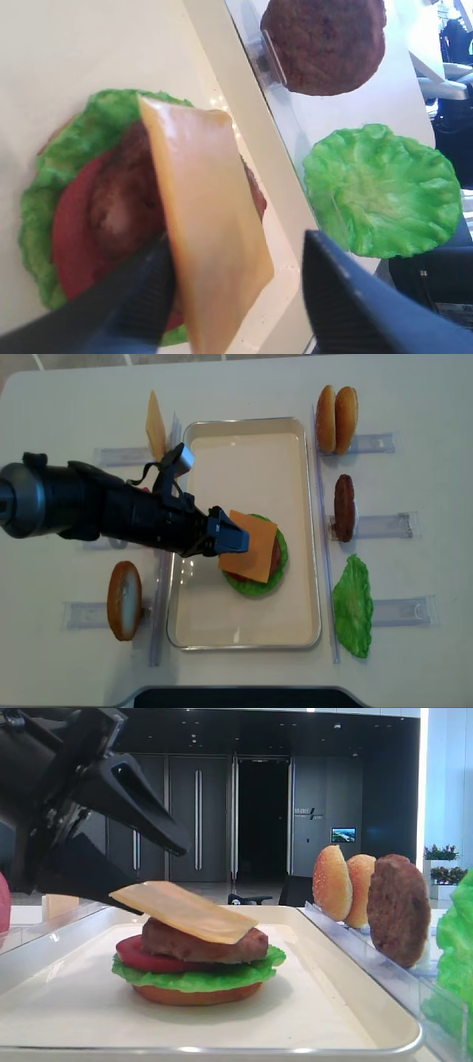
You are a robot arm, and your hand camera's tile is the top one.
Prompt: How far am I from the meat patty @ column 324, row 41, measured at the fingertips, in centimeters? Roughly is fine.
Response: approximately 18 centimeters

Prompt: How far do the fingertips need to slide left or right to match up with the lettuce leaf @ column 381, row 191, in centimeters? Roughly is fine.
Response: right: 11 centimeters

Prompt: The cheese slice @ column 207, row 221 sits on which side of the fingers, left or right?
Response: left

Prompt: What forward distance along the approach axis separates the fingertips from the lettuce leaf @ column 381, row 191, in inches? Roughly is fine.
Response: approximately 6 inches

